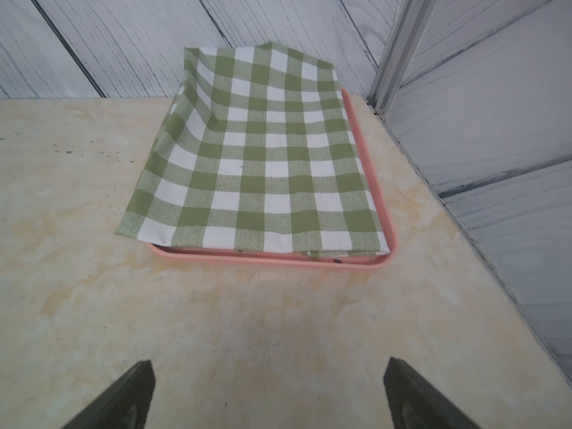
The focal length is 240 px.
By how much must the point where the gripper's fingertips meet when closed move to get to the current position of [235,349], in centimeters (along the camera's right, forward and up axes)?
(-2.9, 6.4, -2.9)

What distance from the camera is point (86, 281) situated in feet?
0.549

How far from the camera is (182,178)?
8.59 inches

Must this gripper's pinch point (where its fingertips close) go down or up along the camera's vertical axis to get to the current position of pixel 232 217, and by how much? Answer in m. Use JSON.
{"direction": "up", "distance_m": 0.053}

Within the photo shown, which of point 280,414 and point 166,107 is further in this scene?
point 166,107

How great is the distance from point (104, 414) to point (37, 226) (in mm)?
208

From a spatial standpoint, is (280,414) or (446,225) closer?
(280,414)

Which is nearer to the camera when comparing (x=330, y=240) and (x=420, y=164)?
(x=330, y=240)

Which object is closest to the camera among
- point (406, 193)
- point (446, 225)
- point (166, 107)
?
point (446, 225)

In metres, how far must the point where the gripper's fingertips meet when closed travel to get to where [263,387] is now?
0.070

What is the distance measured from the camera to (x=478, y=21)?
0.988 ft

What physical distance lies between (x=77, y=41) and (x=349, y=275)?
16.12 inches

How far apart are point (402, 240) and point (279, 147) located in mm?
150

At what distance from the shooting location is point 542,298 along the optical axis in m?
0.225

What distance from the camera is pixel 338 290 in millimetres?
192

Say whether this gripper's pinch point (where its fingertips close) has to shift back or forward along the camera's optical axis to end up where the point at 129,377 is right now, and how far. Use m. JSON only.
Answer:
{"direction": "back", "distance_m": 0.018}

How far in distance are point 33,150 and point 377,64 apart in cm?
46.8

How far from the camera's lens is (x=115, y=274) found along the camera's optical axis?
173 mm

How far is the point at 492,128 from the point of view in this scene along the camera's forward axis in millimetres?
287

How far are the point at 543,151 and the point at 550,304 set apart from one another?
5.17 inches

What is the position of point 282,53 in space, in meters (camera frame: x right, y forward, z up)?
(-0.006, 0.334, 0.199)

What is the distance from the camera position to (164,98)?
0.328 metres

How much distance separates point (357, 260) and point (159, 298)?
0.511 ft

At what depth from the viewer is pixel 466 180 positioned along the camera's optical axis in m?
0.301

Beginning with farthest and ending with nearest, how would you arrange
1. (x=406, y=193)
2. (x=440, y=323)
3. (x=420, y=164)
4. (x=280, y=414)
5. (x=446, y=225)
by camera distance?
(x=420, y=164)
(x=406, y=193)
(x=446, y=225)
(x=440, y=323)
(x=280, y=414)

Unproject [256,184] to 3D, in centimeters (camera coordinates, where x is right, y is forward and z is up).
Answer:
(-2.9, 22.8, 2.5)

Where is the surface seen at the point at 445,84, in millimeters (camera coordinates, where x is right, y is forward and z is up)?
(208, 339, 157)
